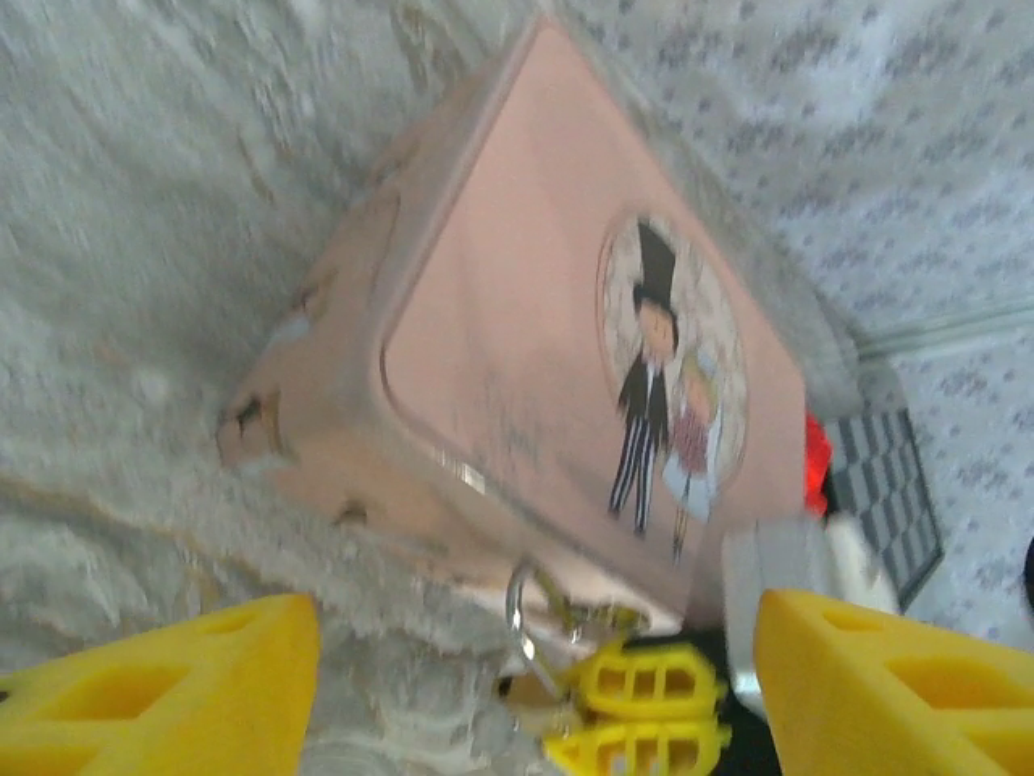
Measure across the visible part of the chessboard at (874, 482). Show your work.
Real span: about 18.1 cm
Endpoints: (856, 416), (907, 605)
Span in the image = sqrt((907 - 856)^2 + (605 - 416)^2) = 196 px
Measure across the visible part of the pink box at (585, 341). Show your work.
Real span: about 18.7 cm
Endpoints: (438, 577), (678, 194)
Span in the image = sqrt((678 - 438)^2 + (577 - 194)^2) = 452 px
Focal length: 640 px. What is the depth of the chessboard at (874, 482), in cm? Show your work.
Distance from the camera = focal length * real span / span in the image = 640 * 18.1 / 196 = 59.1 cm
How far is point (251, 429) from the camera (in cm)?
17.9
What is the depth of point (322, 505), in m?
0.205
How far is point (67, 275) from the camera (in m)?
0.174
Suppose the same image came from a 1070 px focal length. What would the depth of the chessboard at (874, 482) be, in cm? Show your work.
Distance from the camera = focal length * real span / span in the image = 1070 * 18.1 / 196 = 98.8 cm
